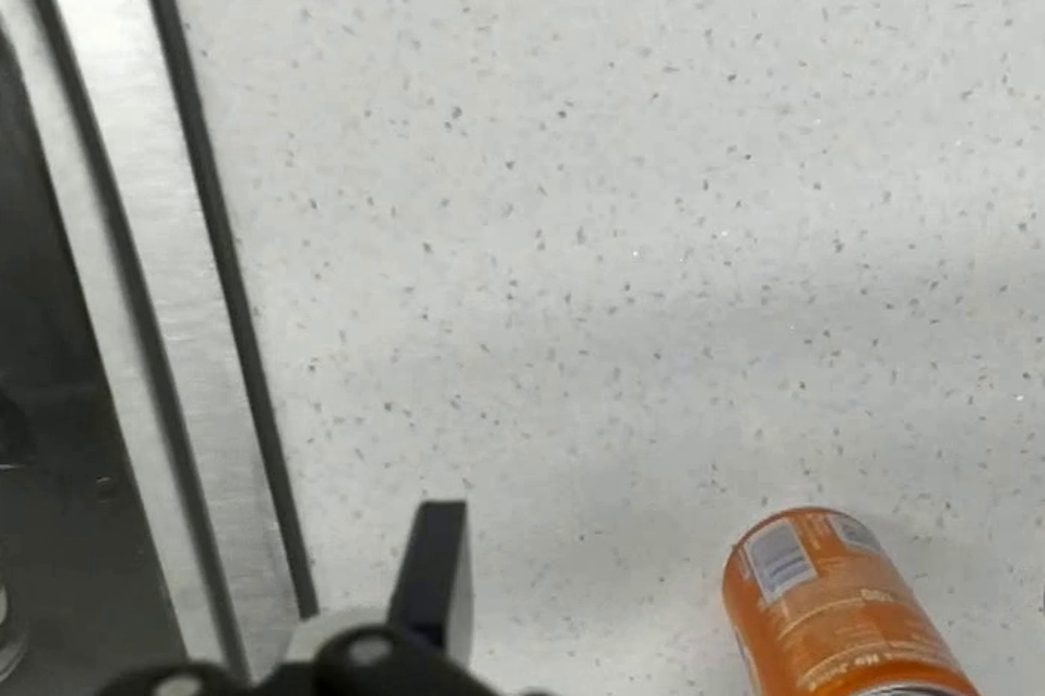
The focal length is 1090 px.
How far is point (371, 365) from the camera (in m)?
0.351
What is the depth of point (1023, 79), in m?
0.326
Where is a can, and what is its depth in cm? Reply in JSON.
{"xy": [861, 684], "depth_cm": 28.4}
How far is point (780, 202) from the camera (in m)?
0.337
